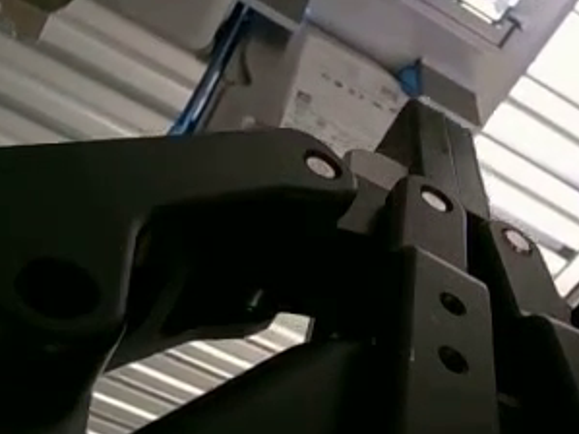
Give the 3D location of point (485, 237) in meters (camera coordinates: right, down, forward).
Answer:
(0.031, 0.003, 0.120)

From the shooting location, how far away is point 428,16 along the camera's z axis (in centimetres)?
33.7

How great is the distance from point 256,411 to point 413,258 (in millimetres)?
31

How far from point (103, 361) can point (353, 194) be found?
4.9cm

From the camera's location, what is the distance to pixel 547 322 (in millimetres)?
96

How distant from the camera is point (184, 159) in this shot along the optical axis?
3.92 inches

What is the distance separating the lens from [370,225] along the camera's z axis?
11.4cm

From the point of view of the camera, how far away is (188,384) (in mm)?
514

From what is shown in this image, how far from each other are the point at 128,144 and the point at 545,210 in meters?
0.350

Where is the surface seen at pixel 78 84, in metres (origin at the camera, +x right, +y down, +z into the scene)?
(-0.105, -0.068, 0.402)

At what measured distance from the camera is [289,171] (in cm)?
10.7

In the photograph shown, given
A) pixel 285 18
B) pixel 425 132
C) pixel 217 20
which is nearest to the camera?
pixel 425 132

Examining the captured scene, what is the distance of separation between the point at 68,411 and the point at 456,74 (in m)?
0.314

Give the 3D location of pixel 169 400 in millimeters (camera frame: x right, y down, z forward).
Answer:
(-76, 119, 524)

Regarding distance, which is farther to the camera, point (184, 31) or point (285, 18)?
point (285, 18)

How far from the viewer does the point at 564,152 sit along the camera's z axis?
1.267 ft

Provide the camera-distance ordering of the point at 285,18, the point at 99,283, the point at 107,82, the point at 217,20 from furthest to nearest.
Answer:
the point at 107,82, the point at 285,18, the point at 217,20, the point at 99,283

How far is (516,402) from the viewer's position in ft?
0.305

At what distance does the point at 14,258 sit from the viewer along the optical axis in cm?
7.4

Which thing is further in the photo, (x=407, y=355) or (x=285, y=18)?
(x=285, y=18)

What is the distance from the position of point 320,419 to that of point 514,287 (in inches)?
1.69

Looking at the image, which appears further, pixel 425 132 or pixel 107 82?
pixel 107 82
